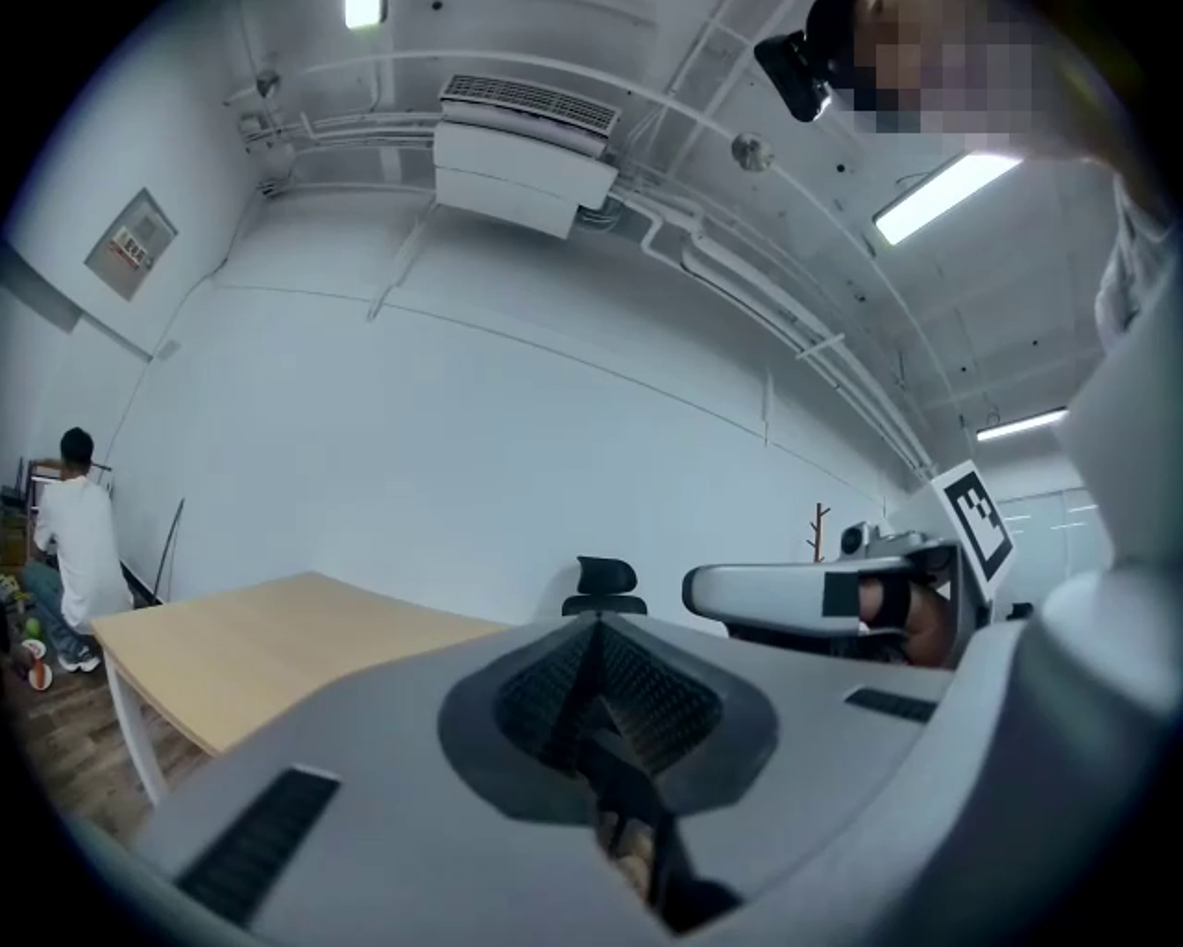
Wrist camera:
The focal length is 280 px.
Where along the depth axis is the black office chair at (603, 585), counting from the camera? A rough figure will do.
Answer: 1149 millimetres
